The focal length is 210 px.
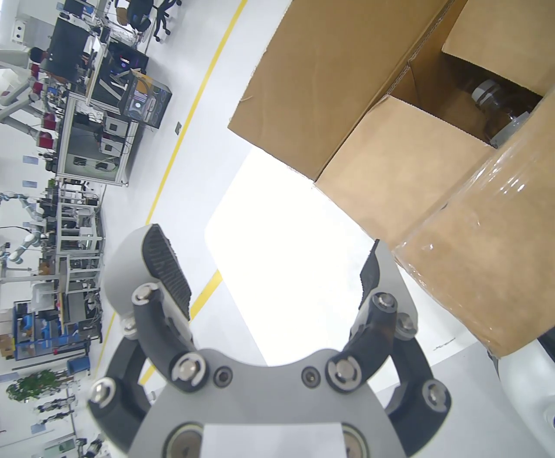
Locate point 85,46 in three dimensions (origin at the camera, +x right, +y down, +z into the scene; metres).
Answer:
(-2.144, -2.137, 2.124)

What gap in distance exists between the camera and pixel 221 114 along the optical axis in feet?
5.465

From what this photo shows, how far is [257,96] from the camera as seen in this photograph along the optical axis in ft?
0.672

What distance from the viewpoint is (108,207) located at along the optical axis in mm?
3851

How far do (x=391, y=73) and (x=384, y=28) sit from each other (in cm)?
4.0

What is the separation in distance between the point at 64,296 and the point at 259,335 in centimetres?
525.1

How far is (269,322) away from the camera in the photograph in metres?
0.509

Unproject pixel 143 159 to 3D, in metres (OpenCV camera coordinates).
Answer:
(-1.698, -0.950, 2.729)

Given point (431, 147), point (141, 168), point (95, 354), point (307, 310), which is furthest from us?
point (95, 354)

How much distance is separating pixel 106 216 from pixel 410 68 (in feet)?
16.339

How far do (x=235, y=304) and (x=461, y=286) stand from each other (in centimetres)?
145.4

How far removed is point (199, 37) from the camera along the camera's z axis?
1.972 metres

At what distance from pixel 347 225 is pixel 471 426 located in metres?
0.937

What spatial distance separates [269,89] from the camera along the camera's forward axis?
0.202 metres

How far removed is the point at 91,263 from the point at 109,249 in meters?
0.819

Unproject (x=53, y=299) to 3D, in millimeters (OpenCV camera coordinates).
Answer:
(-4258, 1345, 3761)

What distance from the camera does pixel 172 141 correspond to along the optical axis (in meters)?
2.204

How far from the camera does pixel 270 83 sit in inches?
7.82

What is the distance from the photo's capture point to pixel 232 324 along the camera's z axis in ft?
4.865

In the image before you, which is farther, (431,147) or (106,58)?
(106,58)

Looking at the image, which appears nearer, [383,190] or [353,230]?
[383,190]

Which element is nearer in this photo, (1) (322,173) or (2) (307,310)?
(1) (322,173)

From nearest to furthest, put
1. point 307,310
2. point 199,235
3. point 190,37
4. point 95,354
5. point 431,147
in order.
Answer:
point 431,147, point 307,310, point 199,235, point 190,37, point 95,354
